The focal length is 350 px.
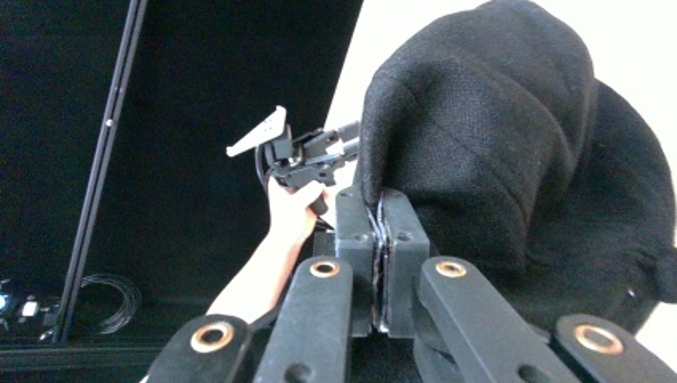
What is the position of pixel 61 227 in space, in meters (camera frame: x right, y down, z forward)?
(-0.896, 0.118, 1.116)

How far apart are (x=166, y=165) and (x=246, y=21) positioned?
1.900ft

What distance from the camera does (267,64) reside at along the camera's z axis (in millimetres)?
1283

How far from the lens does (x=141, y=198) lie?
3.999 ft

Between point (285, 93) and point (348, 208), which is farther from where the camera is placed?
point (285, 93)

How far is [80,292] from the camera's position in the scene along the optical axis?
1.215 m

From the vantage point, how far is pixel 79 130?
1.066 m

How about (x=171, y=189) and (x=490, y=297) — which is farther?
(x=171, y=189)

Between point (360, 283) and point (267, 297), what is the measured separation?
1.341ft

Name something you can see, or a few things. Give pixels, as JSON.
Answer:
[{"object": "black cloth hat", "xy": [494, 144]}]

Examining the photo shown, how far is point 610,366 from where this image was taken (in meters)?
0.050

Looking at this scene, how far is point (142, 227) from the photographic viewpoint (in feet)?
4.097

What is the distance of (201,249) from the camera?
136.7 centimetres

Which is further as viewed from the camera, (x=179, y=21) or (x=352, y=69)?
(x=179, y=21)

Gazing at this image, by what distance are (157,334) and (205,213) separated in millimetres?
495

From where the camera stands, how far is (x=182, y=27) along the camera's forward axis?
1130 mm

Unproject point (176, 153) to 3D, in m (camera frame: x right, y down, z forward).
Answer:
(-0.573, -0.132, 1.229)

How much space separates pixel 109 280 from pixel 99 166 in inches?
16.90
